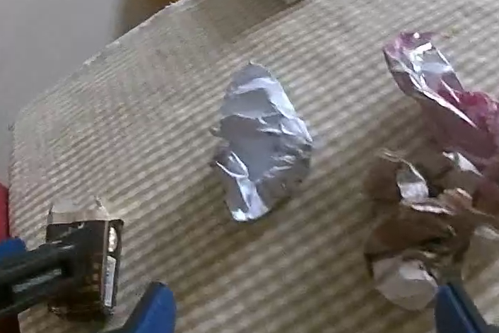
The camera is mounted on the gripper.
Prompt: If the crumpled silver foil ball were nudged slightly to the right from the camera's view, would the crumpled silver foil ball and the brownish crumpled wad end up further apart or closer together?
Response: closer together

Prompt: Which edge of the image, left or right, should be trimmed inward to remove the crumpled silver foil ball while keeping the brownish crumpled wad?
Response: left

